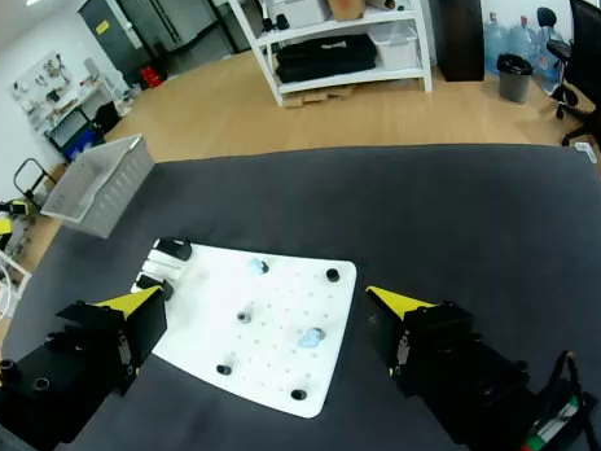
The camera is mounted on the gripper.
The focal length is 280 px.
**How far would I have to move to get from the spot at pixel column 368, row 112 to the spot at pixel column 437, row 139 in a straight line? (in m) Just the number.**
0.51

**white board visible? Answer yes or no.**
Yes

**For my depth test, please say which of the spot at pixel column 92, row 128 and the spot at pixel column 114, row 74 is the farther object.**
spot at pixel column 114, row 74

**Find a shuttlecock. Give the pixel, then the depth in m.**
Not visible

